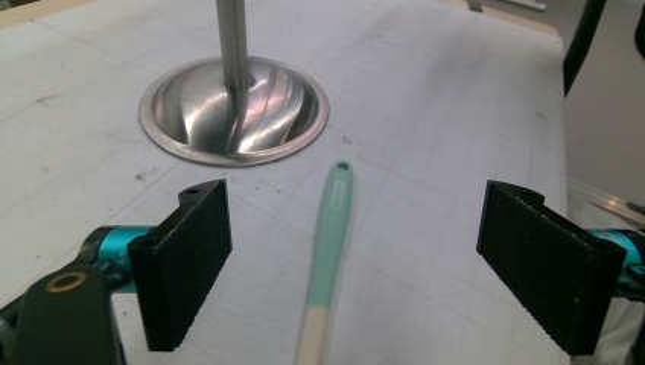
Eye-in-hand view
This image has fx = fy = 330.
Measured from the camera, point [435, 49] is 15.3 in away.
The range from the camera to the green spoon handle located at [332, 221] is 7.9 in.
Point [102, 123] is at a depth of 9.4 in.
Comparing how far point [466, 92] and point [47, 247] are from the camera, the farther is point [466, 92].
Relative to the camera, point [423, 98] sits at a depth of 12.3 in.
